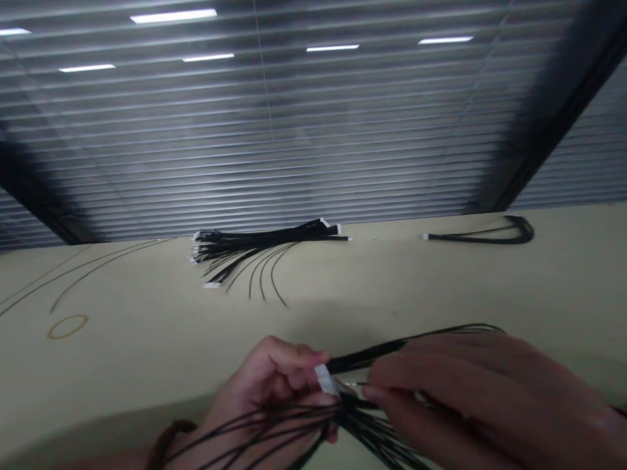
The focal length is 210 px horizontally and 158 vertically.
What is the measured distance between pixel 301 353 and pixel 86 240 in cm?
69.5

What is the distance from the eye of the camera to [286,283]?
0.329 meters

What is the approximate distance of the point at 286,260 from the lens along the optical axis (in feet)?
1.255

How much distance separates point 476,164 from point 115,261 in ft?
2.800

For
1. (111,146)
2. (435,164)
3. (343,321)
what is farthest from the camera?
(435,164)

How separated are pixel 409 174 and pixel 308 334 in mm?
506

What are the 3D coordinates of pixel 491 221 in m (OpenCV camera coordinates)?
(0.386, -0.038, 0.532)

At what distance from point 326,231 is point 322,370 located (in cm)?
36.3

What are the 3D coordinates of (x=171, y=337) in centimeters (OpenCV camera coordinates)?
(-18.0, 17.3, 23.5)

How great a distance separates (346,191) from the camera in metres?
0.530

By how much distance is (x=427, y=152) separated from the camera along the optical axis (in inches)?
19.99

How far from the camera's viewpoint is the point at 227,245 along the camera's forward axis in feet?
1.380

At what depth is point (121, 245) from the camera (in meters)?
0.419

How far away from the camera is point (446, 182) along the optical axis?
0.579 meters

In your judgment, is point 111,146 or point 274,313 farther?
point 111,146

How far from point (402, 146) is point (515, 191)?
1.008ft

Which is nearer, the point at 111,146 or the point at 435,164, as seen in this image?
the point at 111,146

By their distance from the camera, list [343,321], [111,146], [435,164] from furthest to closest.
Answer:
[435,164] → [111,146] → [343,321]

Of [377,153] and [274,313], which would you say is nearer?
[274,313]

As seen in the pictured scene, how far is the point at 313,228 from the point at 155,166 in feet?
1.289

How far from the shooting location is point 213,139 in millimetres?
396

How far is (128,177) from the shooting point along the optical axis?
41.2cm

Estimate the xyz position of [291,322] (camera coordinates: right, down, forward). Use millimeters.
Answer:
(-29, 150, 264)
